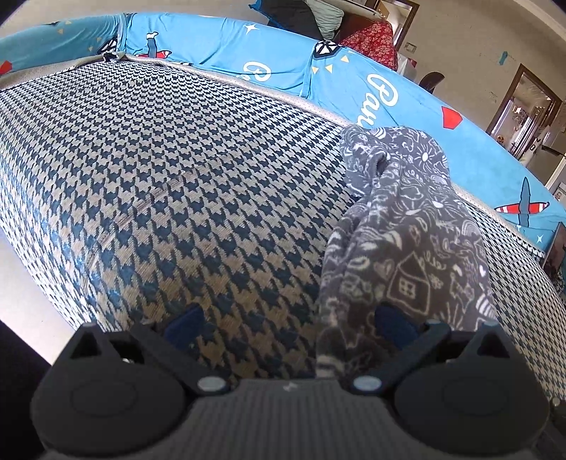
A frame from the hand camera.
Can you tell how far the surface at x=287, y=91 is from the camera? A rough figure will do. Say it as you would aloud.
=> Five hundred forty-one millimetres.
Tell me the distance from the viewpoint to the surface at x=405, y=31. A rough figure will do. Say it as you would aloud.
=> Two thousand seven hundred seven millimetres.
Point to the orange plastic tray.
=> Not visible.
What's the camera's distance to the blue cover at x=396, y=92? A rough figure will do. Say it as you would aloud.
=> Four hundred eighty-three millimetres.
